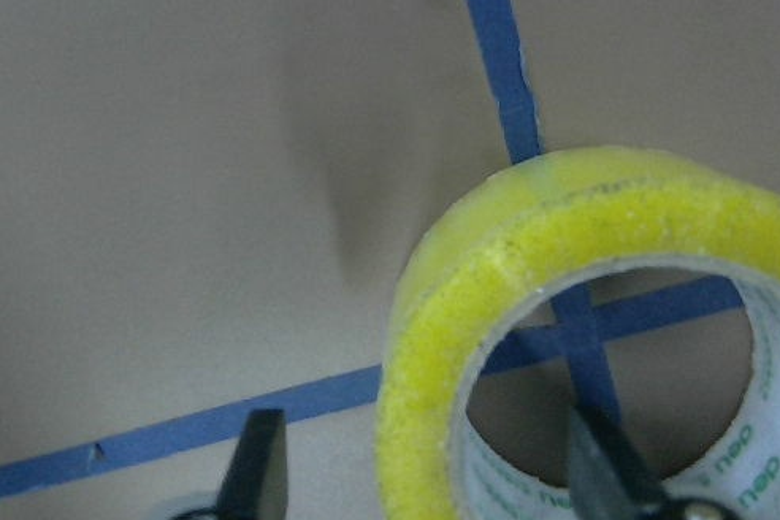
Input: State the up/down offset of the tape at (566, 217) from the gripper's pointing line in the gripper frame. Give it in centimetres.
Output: up by 5.3
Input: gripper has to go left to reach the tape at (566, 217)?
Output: no
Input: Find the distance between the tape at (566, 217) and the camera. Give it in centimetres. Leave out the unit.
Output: 13.9
